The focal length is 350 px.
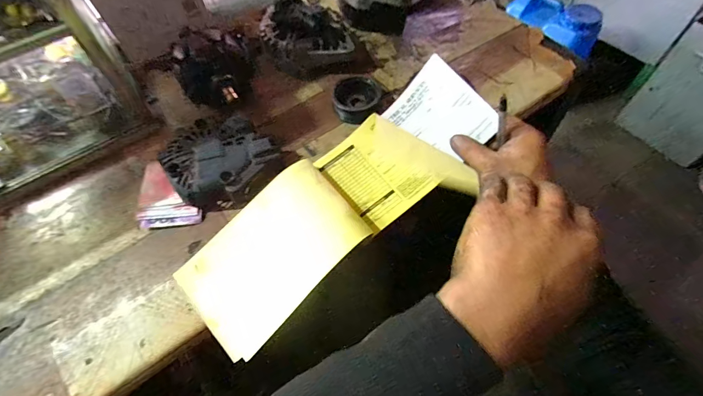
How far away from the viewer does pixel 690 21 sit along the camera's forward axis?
1152mm

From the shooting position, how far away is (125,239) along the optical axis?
389 millimetres

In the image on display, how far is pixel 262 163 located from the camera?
0.391 metres

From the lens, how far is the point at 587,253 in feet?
0.775

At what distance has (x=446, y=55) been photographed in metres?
0.510

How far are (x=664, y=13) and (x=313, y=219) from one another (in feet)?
5.106

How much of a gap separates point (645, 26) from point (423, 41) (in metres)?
1.286

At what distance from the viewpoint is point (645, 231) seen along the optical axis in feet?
4.569

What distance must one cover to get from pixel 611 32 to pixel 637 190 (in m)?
0.642

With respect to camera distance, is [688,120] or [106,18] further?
[688,120]

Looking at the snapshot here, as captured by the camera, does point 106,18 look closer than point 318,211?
No

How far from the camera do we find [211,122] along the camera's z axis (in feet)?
1.367

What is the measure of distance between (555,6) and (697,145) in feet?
2.300

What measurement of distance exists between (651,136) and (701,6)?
44.8 cm

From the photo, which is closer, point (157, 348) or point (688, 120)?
point (157, 348)

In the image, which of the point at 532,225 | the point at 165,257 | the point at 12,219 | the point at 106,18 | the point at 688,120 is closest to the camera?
the point at 532,225

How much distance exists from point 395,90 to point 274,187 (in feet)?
0.726

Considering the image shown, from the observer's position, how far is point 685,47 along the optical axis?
118.2cm

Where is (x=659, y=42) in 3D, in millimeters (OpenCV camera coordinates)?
(1103, -556, 1259)

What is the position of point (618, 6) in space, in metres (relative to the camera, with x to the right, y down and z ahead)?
(1.025, -0.734, 1.352)

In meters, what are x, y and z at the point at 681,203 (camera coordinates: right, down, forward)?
(1.222, 0.021, 1.302)

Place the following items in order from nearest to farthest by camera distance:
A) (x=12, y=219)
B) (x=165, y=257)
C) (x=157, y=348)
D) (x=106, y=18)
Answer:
(x=157, y=348)
(x=165, y=257)
(x=12, y=219)
(x=106, y=18)

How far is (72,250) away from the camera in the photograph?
1.259 feet
